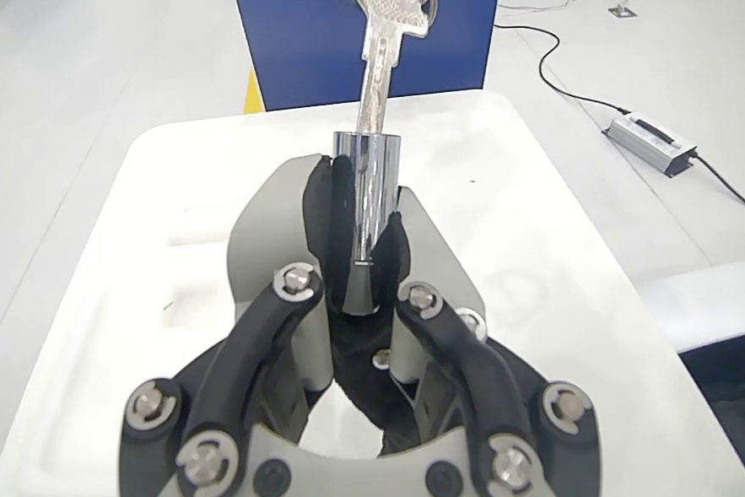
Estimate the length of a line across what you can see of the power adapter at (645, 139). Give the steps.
Real span ≈ 28.3 cm
Opposite edges: (612, 122), (688, 163)
Apparent span = √((688 - 612)² + (163 - 122)²) = 86 px
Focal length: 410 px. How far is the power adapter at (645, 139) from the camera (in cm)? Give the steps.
Distance = focal length × real span / apparent span = 410 × 28.3 / 86 = 134.9 cm
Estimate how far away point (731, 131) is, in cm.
150.7
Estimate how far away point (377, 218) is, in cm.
10.9
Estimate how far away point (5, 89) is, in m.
2.002
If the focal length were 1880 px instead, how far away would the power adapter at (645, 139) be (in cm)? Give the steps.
Distance = focal length × real span / apparent span = 1880 × 28.3 / 86 = 618.7 cm
